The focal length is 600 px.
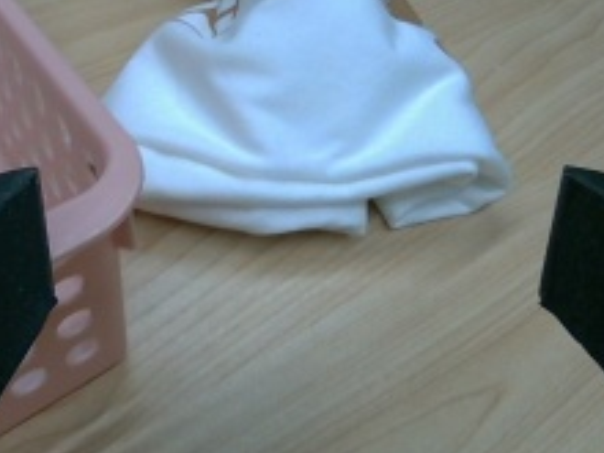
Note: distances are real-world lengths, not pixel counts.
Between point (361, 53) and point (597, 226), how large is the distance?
13.1cm

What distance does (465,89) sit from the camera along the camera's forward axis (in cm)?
22.3

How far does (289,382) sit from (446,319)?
0.189 ft

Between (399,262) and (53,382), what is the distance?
0.395 feet

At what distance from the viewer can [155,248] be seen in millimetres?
204

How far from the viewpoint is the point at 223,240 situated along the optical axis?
0.210 m

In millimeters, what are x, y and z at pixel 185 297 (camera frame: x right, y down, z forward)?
(-39, 23, 194)

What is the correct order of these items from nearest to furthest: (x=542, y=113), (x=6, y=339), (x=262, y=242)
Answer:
(x=6, y=339), (x=262, y=242), (x=542, y=113)

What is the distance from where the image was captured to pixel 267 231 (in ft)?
0.658

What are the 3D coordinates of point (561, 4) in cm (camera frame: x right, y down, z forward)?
(14.8, -12.8, 34.8)

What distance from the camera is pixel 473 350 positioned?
197 mm

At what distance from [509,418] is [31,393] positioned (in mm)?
136

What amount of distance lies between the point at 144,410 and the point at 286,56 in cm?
12.1

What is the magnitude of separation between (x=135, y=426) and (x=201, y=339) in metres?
0.033

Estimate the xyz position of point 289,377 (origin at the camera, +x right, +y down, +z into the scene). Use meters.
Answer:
(-0.004, 0.045, 0.182)

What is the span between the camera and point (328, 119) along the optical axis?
0.203 m

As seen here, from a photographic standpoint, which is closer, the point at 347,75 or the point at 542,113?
the point at 347,75

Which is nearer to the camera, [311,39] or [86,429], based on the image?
[86,429]

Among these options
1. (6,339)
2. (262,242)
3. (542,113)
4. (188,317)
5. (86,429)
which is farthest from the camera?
(542,113)

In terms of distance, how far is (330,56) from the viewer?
0.202m

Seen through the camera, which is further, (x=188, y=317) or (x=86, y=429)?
(x=188, y=317)

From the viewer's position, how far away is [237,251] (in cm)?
20.8

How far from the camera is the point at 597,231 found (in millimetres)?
90
